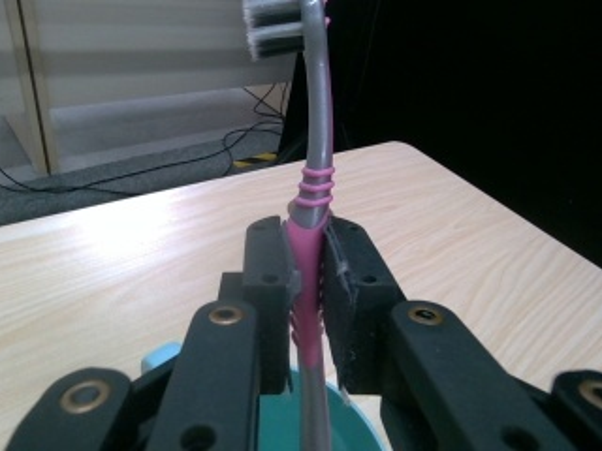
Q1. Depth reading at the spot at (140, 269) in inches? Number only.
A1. 12.2

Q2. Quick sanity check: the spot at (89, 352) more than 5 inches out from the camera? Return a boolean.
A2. True

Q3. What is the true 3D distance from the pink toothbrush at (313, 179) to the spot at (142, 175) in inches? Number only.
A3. 63.2

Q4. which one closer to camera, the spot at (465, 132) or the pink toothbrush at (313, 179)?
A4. pink toothbrush at (313, 179)

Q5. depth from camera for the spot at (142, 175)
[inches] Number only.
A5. 61.5

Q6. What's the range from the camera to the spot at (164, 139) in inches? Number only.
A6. 71.5

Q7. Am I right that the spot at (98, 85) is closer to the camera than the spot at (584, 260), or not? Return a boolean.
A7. False

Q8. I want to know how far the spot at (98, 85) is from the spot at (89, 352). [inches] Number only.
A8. 51.6

